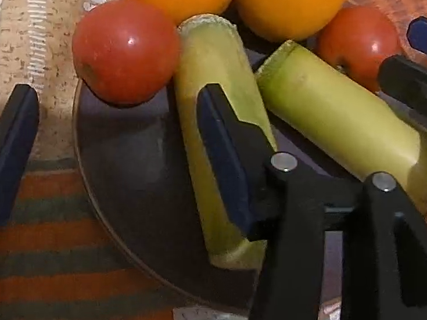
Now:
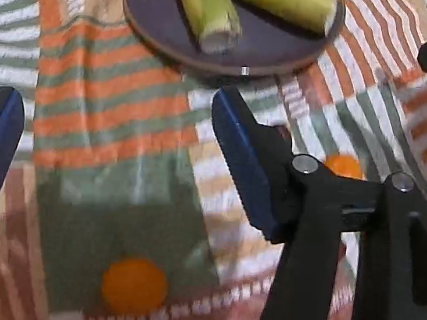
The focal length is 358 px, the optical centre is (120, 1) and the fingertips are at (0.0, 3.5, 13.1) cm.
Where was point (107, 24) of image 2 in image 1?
[42, 162]
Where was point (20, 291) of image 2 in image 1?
out of view
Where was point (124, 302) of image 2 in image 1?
out of view
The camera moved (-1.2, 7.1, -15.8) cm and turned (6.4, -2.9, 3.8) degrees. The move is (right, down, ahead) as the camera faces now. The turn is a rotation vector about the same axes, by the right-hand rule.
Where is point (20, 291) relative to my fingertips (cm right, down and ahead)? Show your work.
In image 1: out of view, so can't triangulate
Depth: about 14.7 cm
Right of the camera: about -5.6 cm
Down from the camera: about 16.5 cm
Offset = (right, down, depth) - fingertips = (-5.6, 16.5, 14.7) - (0.0, 3.5, 13.1) = (-5.6, 13.0, 1.6) cm
If I closed now, would that point be between the fingertips? no
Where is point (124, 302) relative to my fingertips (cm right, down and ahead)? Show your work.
In image 1: out of view, so can't triangulate
Depth: about 14.2 cm
Right of the camera: about 0.2 cm
Down from the camera: about 16.3 cm
Offset = (right, down, depth) - fingertips = (0.2, 16.3, 14.2) - (0.0, 3.5, 13.1) = (0.2, 12.8, 1.1) cm
If I closed now, would that point be between the fingertips? no
